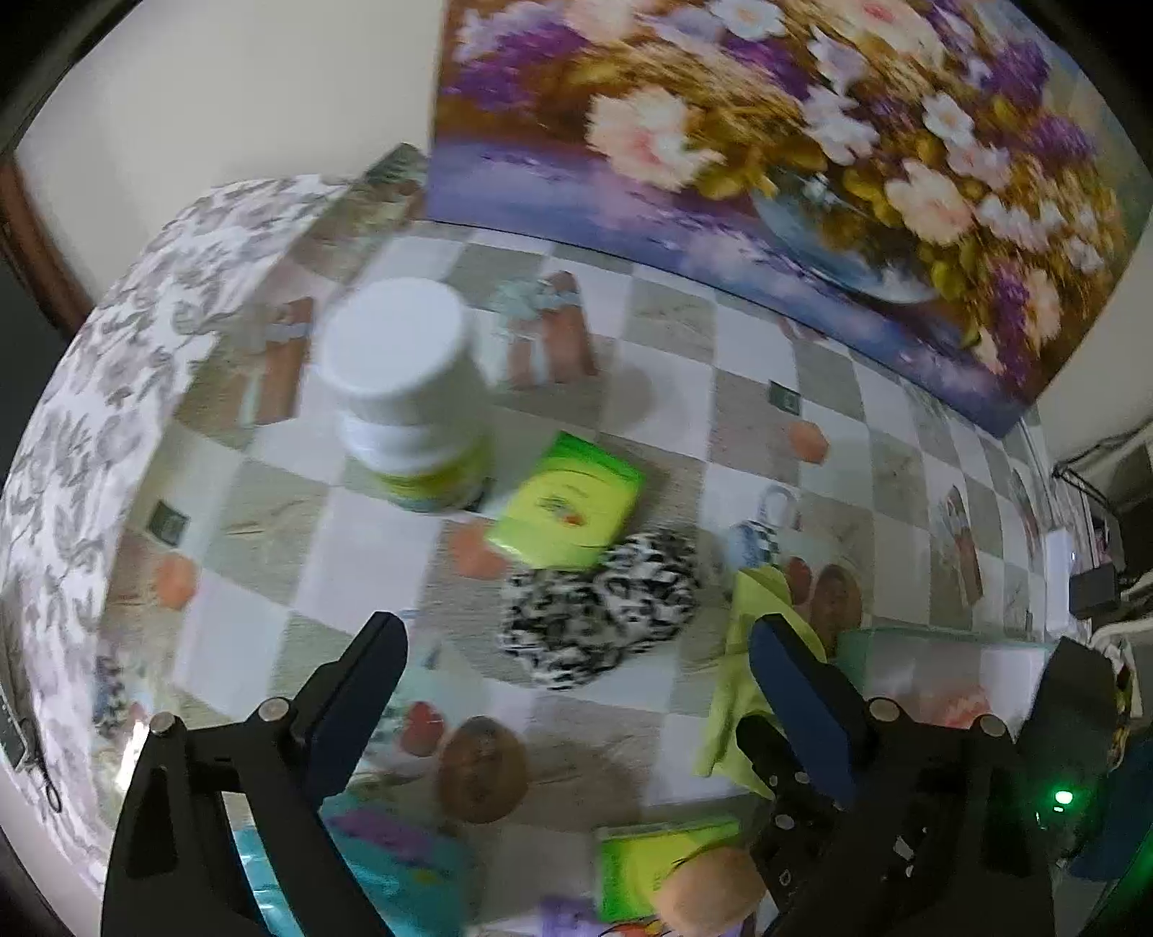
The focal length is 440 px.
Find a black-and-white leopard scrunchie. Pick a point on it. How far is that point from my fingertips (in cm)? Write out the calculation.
Where the fingertips would meet: at (573, 610), depth ≈ 13.1 cm
Black-and-white leopard scrunchie: at (570, 625), depth ≈ 15.9 cm
Forward = object depth - fingertip depth = 15.9 - 13.1 = 2.8 cm
Right of the fingertips ≈ -0.1 cm
Down from the fingertips ≈ 1.3 cm
Total distance = √(forward² + right² + down²) = √(2.8² + (-0.1)² + 1.3²) = 3.1 cm
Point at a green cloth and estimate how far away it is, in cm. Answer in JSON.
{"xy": [762, 590], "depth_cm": 19.9}
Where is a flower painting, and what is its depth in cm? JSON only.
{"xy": [758, 148], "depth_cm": 19.8}
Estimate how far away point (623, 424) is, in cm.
23.6
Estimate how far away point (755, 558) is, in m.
0.218
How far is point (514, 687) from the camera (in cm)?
18.2
